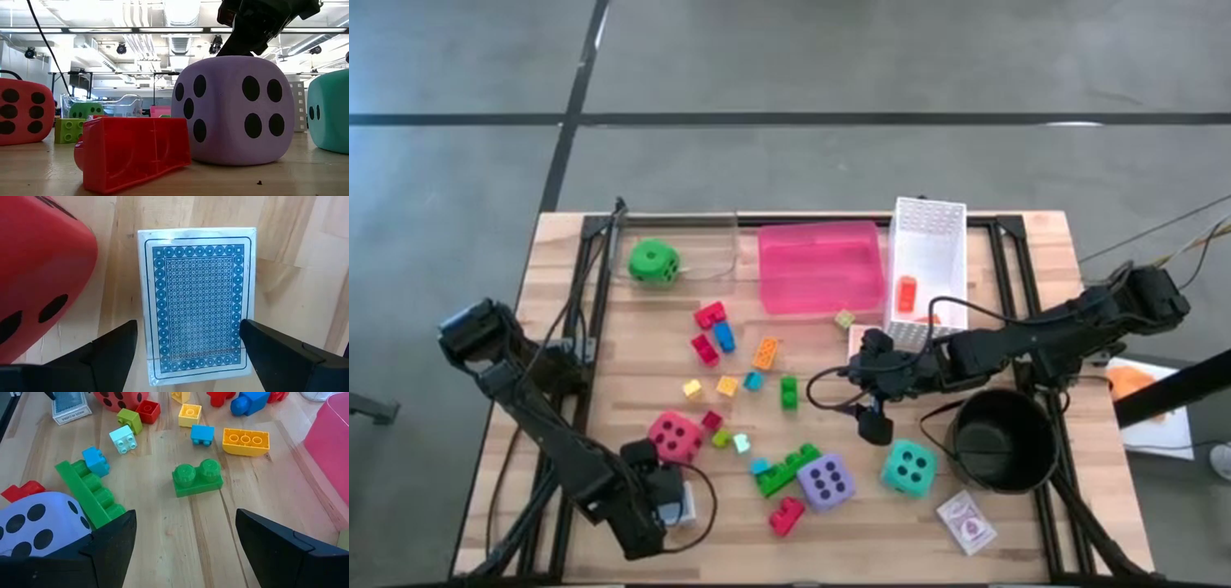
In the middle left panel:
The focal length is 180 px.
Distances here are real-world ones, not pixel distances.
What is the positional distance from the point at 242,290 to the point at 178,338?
45 mm

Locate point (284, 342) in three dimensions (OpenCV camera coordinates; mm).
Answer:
(46, 20, 74)

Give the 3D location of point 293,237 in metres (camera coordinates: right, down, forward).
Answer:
(0.075, -0.037, 0.112)

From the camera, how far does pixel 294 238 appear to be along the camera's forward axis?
11.2 cm

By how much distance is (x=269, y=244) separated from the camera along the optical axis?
112mm

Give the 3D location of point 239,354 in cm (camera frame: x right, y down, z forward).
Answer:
(3.8, 3.5, 10.6)

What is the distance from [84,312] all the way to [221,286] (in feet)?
0.279

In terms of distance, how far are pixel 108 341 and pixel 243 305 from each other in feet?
0.242

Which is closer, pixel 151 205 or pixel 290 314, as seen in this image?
pixel 151 205

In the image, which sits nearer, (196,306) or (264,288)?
(196,306)

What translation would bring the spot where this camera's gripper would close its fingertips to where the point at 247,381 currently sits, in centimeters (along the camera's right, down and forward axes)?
(4.3, 4.6, 2.2)

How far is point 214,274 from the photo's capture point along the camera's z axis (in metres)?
0.094

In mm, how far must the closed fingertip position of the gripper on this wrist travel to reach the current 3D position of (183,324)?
13

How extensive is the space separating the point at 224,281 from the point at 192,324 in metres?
0.030

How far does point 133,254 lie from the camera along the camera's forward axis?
0.349ft

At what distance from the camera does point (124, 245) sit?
0.344ft

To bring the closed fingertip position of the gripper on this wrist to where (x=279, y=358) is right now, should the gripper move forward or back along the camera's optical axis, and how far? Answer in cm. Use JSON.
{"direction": "back", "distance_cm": 3.4}

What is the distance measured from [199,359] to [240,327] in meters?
0.031

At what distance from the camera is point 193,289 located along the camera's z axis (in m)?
0.095

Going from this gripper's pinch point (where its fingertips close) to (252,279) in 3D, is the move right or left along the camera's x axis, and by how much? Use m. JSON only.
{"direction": "right", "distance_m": 0.032}

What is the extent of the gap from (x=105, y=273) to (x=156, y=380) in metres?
0.071

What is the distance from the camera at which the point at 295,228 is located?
11.1 centimetres

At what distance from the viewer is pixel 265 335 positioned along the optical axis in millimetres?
85

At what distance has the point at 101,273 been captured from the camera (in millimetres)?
107
